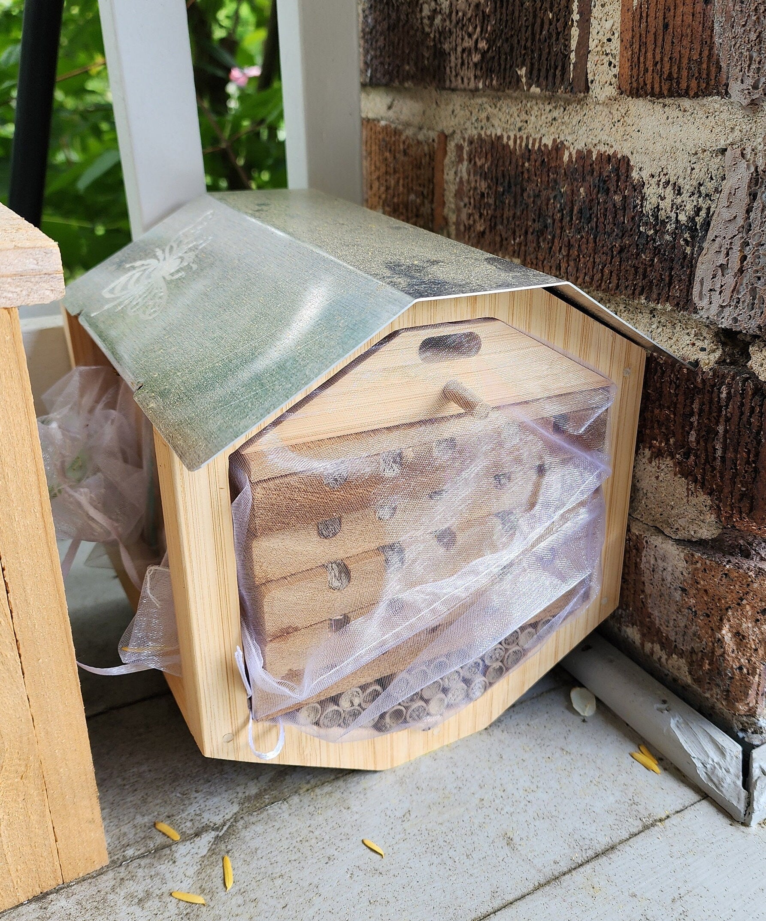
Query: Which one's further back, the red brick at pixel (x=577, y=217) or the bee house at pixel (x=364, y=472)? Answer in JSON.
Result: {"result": "red brick"}
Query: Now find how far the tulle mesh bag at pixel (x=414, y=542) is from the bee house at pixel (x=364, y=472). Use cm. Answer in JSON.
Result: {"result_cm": 5.0}
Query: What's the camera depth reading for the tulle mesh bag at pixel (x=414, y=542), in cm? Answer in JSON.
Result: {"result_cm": 62.7}
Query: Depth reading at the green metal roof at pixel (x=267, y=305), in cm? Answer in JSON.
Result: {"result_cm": 61.6}
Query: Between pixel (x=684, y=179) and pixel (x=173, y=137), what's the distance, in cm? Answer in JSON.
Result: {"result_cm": 36.3}
